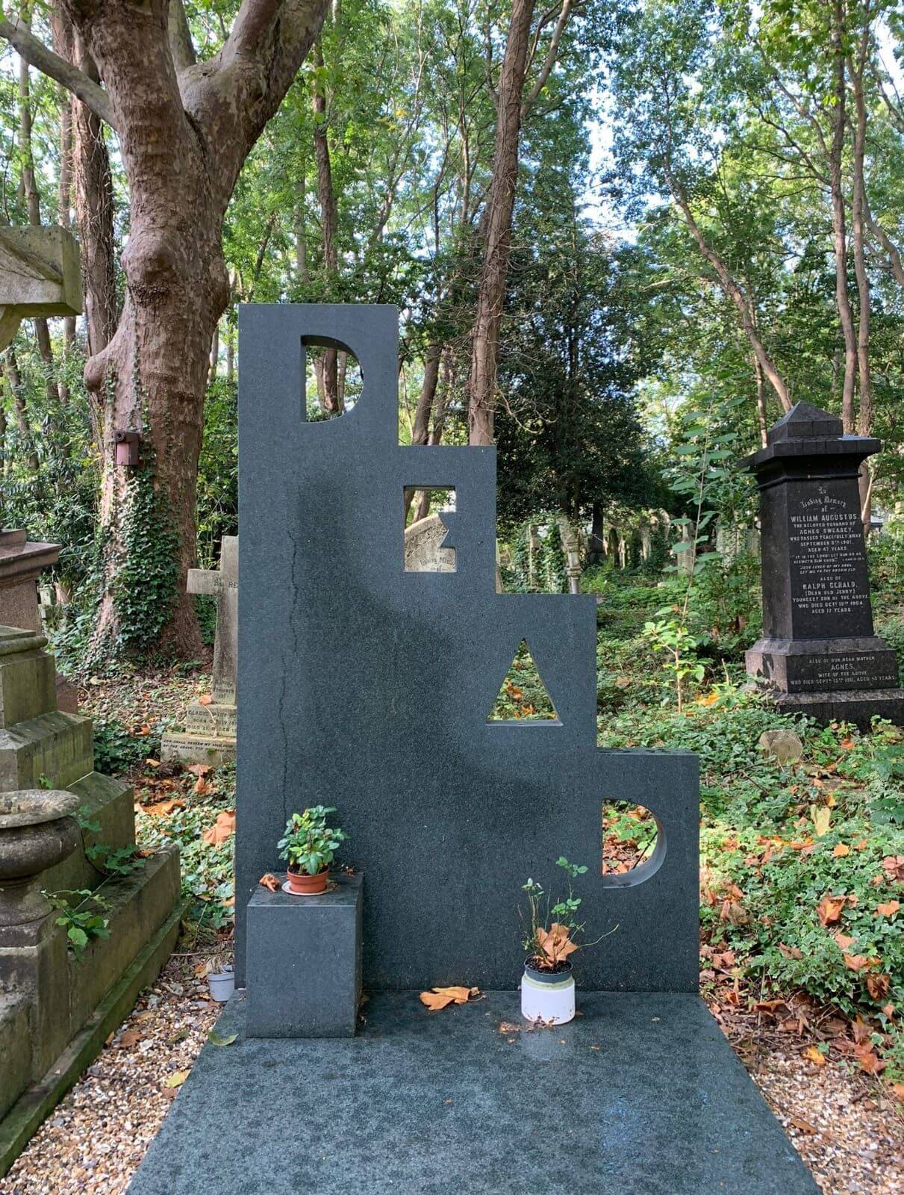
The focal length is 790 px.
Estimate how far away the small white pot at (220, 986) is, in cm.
287.5
